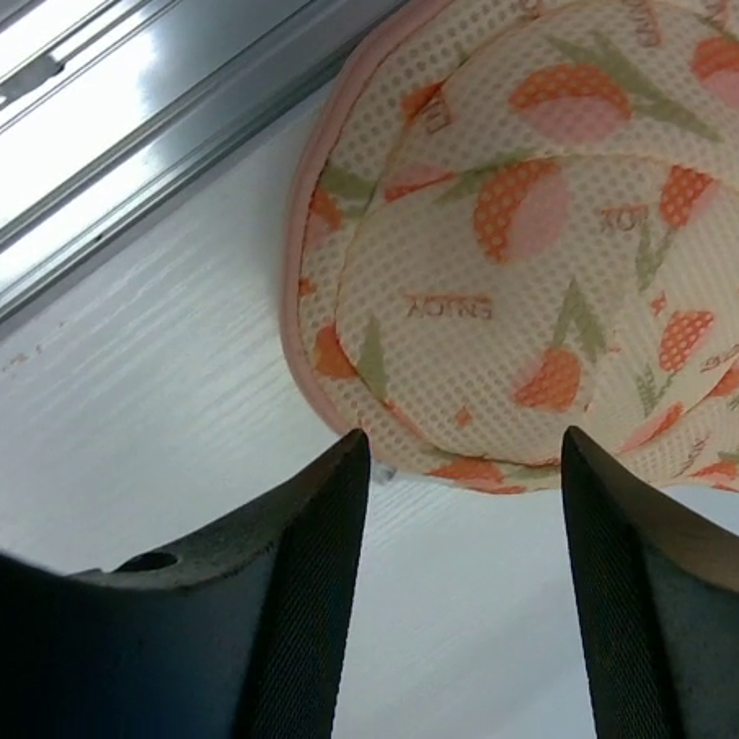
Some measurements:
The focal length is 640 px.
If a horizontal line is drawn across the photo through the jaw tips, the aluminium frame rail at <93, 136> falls above it.
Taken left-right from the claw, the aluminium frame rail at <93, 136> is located 8.6 centimeters left.
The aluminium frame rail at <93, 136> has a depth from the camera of 15.2 centimeters.
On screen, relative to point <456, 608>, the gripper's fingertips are higher.
